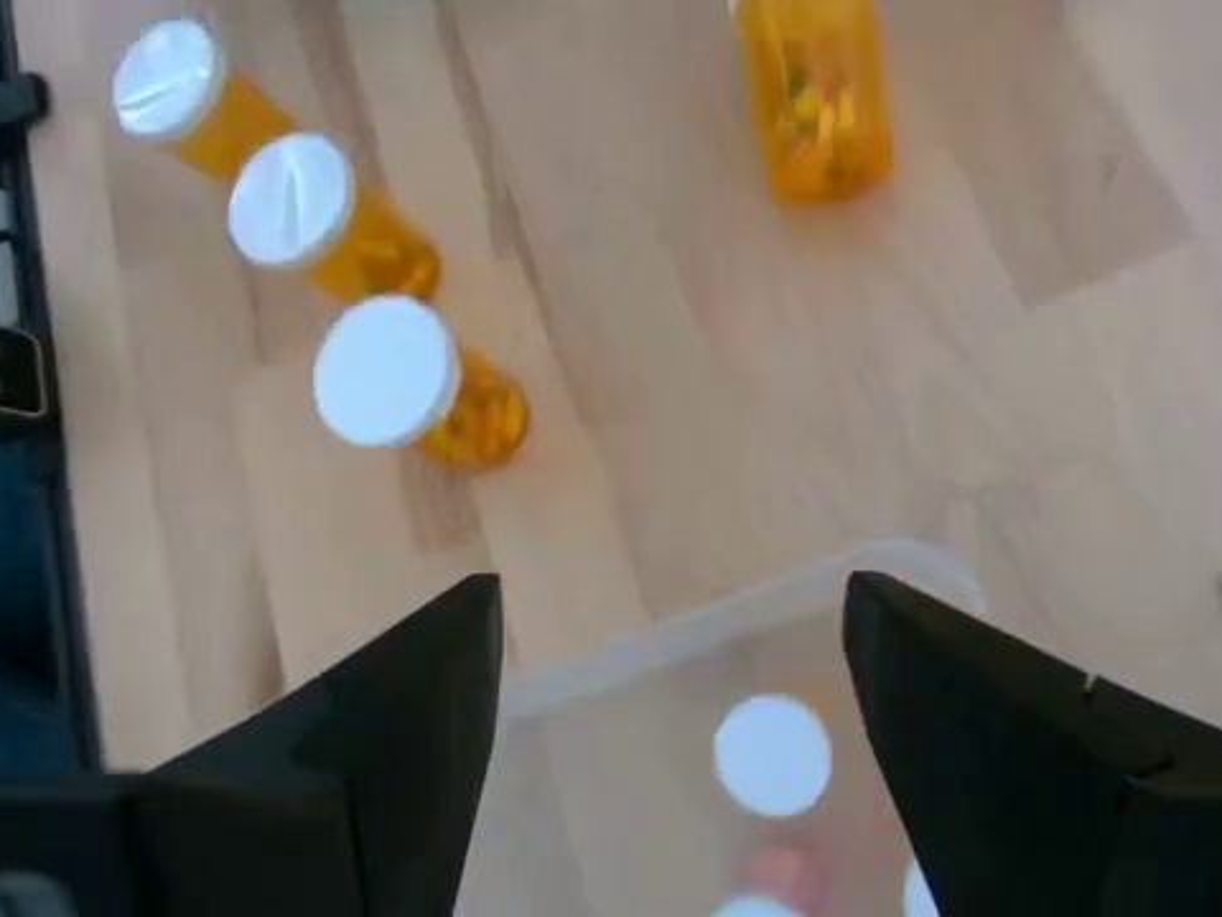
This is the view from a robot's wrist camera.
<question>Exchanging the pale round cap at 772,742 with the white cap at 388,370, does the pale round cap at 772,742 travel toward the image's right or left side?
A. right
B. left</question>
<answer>B. left</answer>
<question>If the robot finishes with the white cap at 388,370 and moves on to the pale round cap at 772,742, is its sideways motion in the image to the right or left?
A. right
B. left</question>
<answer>A. right</answer>
